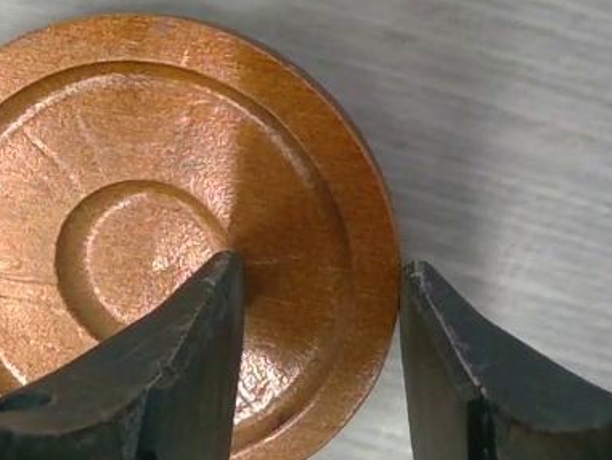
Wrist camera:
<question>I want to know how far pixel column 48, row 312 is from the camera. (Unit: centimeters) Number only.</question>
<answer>15.5</answer>
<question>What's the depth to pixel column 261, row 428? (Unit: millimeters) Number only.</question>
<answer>155</answer>
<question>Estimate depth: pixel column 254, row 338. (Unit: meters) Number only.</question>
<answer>0.152</answer>
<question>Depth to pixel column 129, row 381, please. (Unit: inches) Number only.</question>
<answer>3.3</answer>
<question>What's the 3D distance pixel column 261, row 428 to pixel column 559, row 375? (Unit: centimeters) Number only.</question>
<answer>8.6</answer>
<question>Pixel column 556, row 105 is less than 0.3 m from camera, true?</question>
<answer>Yes.</answer>
